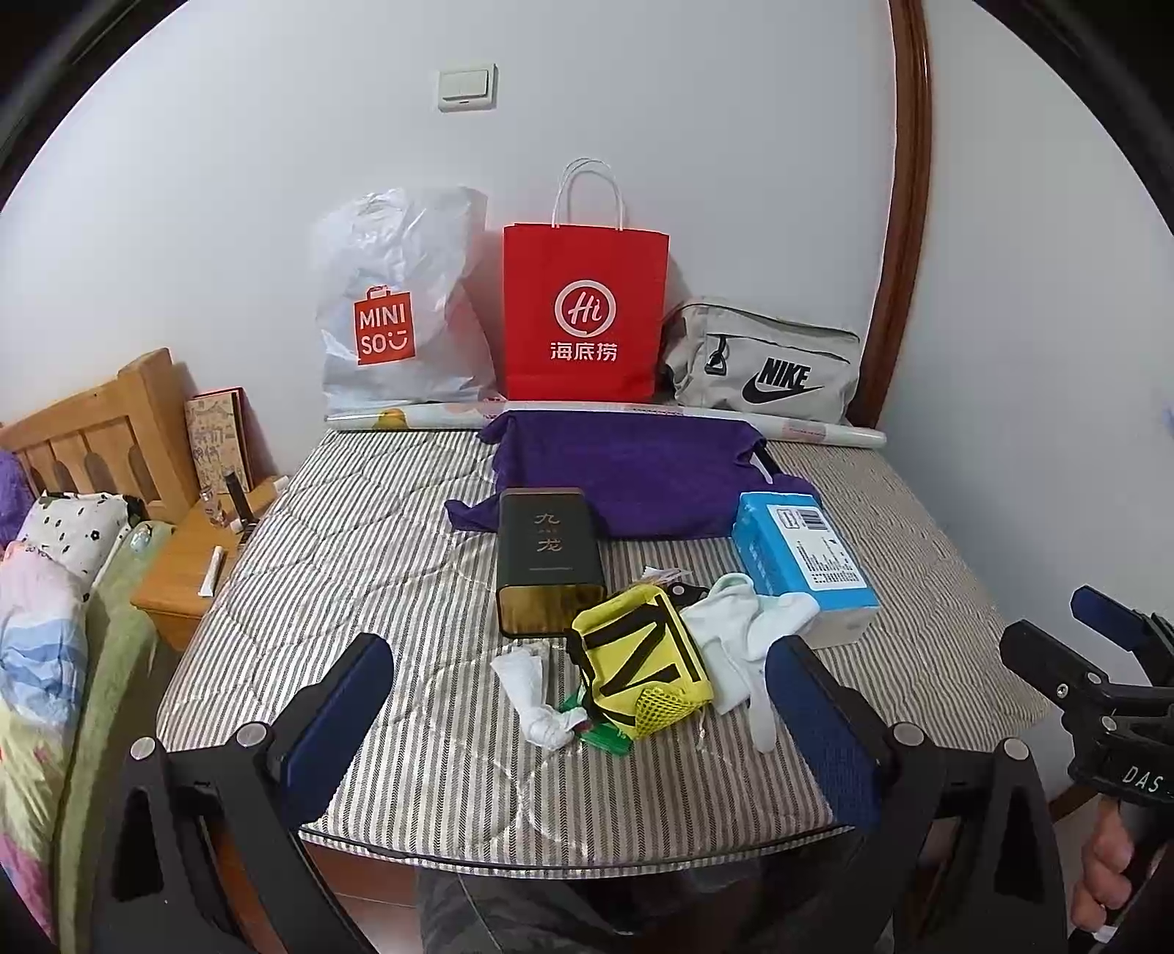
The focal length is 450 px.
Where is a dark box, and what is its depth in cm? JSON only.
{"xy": [548, 551], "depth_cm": 34.0}
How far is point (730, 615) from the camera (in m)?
0.289
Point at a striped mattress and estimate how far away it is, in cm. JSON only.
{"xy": [356, 548], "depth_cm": 41.4}
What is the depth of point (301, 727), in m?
0.067
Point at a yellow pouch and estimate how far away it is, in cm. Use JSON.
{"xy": [633, 650], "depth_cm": 28.9}
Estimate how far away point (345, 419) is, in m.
0.573
